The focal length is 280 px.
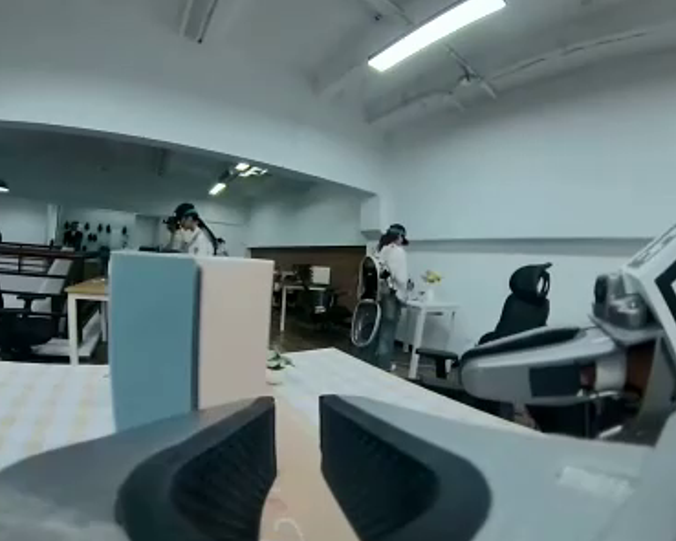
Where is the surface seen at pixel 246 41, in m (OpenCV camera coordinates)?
(-0.905, -2.510, 2.371)

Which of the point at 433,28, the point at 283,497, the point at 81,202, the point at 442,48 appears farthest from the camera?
the point at 81,202

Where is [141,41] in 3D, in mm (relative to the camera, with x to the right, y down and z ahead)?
(-1854, -2313, 1828)

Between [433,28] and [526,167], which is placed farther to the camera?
[526,167]

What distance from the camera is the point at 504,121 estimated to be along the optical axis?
2565 mm

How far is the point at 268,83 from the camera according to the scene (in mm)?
2738

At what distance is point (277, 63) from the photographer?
108.84 inches

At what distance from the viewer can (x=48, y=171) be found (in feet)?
10.54

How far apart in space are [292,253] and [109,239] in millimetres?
3852

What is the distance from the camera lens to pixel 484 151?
9.084 feet

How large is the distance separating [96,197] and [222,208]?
2.50 metres

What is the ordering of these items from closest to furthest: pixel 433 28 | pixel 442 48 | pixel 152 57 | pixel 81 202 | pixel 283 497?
pixel 283 497, pixel 433 28, pixel 152 57, pixel 442 48, pixel 81 202

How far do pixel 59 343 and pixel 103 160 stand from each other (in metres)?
3.88

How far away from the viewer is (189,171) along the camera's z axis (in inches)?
181.79

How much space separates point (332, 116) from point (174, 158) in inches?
123.01

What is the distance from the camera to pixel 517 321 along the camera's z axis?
1212 mm

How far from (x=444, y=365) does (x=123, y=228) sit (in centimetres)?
593.3

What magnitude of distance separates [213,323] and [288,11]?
313.4 centimetres

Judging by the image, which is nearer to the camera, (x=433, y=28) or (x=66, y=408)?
(x=66, y=408)

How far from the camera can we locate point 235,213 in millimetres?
5361

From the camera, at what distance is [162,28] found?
1914mm

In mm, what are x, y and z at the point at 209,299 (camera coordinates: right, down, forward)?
(-89, 21, 181)

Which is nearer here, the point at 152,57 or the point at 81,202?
the point at 152,57
